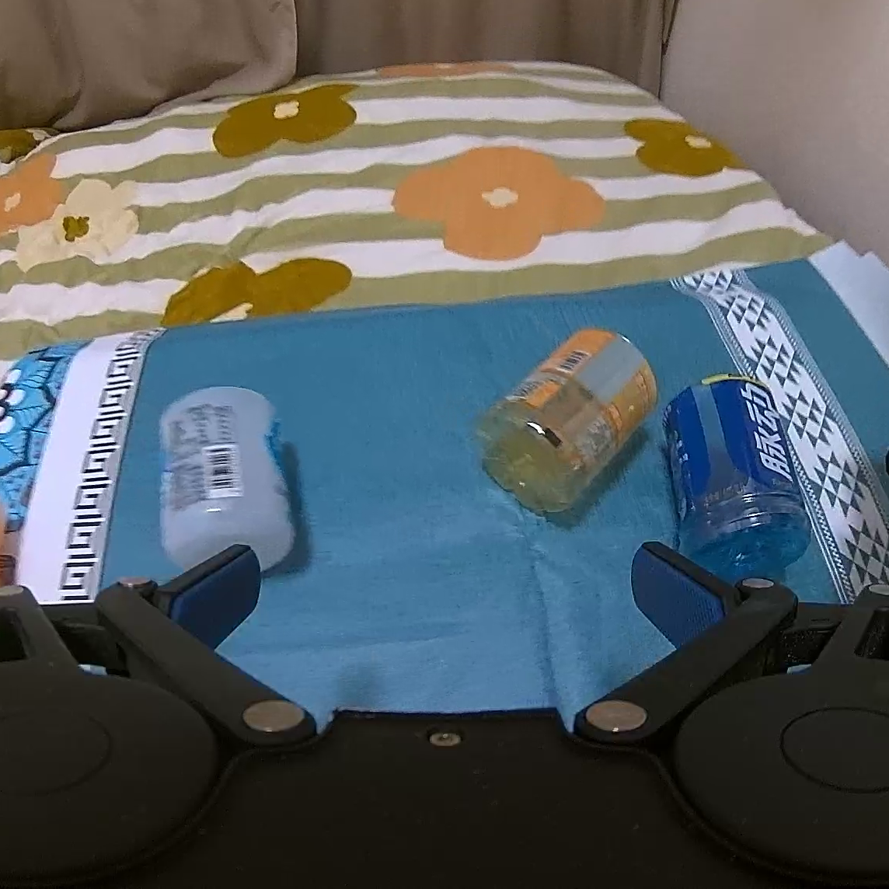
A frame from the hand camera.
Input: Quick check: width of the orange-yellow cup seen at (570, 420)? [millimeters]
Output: Roughly 59 millimeters.
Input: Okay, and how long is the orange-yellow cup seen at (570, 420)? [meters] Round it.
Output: Roughly 0.10 meters.
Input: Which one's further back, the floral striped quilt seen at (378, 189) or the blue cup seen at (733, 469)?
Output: The floral striped quilt.
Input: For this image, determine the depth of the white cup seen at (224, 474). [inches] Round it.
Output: Roughly 9 inches.
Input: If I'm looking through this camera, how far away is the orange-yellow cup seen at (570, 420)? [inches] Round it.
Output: Roughly 10 inches.
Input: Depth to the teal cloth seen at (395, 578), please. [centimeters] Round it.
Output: Roughly 26 centimeters.
